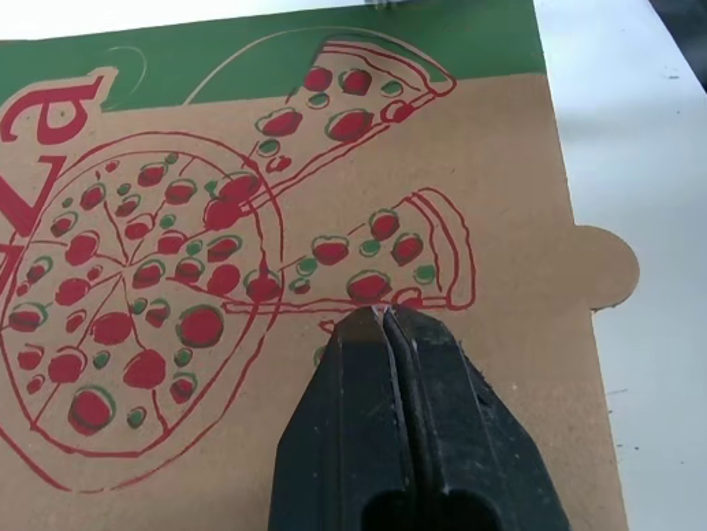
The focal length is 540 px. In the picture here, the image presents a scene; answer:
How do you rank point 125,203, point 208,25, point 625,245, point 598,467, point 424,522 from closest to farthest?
point 424,522
point 598,467
point 625,245
point 125,203
point 208,25

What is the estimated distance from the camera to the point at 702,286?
113mm

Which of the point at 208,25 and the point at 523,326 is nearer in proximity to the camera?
the point at 523,326

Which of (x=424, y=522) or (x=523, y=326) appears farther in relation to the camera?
(x=523, y=326)

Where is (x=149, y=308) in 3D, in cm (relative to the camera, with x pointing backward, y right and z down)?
(-12.1, -4.6, 1.0)

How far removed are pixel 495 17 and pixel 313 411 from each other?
0.434ft

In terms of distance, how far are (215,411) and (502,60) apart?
0.362ft

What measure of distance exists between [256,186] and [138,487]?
7.4cm

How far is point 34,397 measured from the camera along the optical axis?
112 mm

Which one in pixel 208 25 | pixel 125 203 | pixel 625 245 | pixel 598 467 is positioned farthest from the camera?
pixel 208 25

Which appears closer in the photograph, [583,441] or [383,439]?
[383,439]

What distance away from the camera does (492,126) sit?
127mm

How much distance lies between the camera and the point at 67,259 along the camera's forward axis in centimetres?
13.4

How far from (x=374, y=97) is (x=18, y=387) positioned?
11.0 cm

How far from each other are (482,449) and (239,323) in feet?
0.22

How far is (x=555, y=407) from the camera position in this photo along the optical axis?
0.09 m

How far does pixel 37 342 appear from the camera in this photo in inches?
4.75

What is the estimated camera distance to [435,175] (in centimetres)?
12.2

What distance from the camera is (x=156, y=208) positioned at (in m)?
0.14

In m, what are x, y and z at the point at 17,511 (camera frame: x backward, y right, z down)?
(-0.098, -0.064, 0.046)

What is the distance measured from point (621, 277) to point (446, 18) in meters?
0.09

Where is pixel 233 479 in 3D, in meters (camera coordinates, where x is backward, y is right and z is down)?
(-0.095, -0.022, 0.038)

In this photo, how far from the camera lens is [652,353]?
106mm
